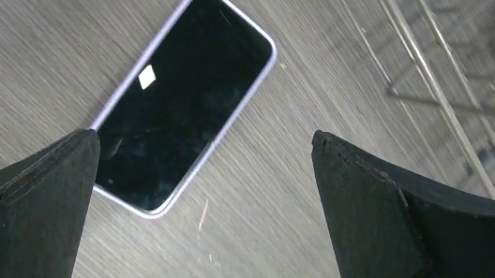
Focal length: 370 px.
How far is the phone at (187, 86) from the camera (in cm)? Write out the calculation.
Actual span ≈ 15.2 cm
Edges: (108, 198), (242, 11)
Span in pixels = sqrt((242 - 108)^2 + (198 - 11)^2) = 230 px
Depth = focal length * actual span / span in pixels = 370 * 15.2 / 230 = 24.5 cm
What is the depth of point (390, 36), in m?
0.29
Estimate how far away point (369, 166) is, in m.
0.11
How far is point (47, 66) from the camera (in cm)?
22.9
